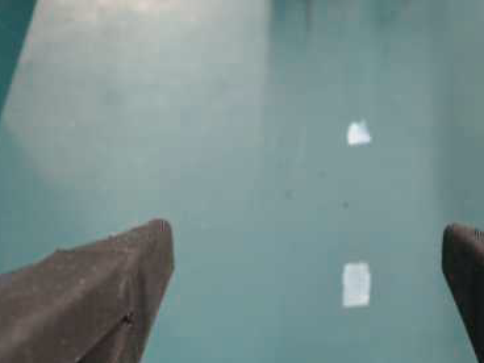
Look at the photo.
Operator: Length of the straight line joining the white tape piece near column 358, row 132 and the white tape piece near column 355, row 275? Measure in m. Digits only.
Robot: 0.068
